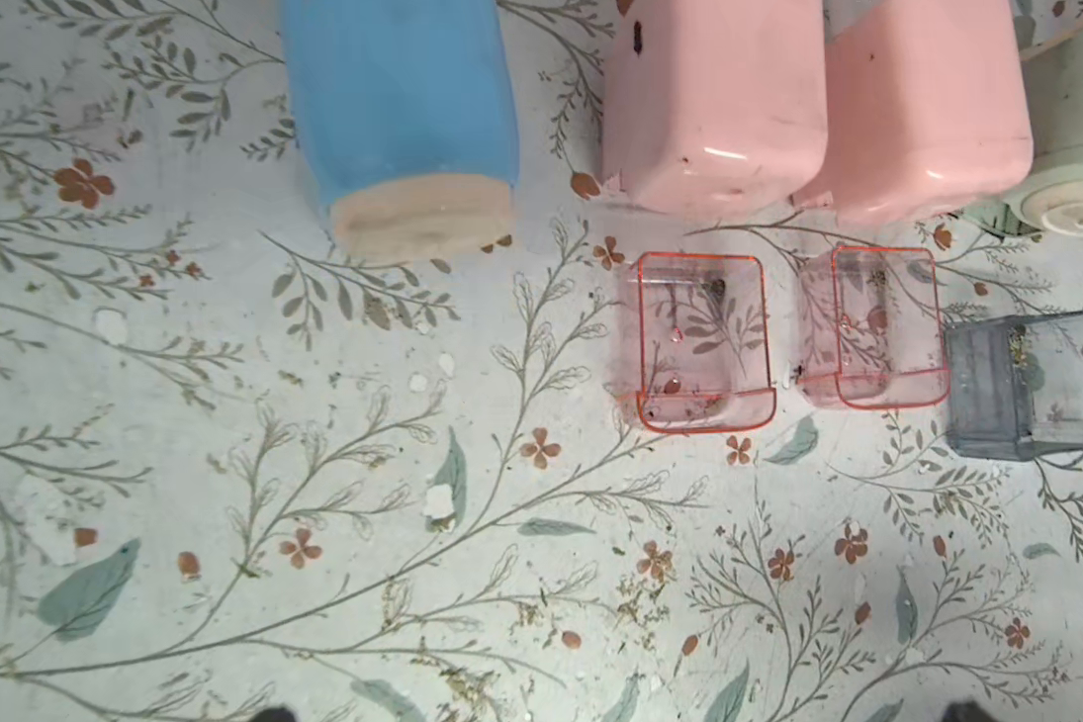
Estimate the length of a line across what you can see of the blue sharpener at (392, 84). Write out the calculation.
Real size ≈ 5.4 cm
Endpoints: (289, 100), (508, 68)
Size in pixels = √((508 − 289)² + (100 − 68)²) = 221 px
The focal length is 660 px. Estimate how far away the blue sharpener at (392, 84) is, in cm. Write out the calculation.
Depth = focal length × real size / size in pixels = 660 × 5.4 / 221 = 16.1 cm
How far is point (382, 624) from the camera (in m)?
0.23
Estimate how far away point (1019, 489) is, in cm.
31.5
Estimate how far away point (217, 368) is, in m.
0.22
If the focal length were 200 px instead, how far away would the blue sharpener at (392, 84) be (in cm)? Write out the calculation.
Depth = focal length × real size / size in pixels = 200 × 5.4 / 221 = 4.9 cm
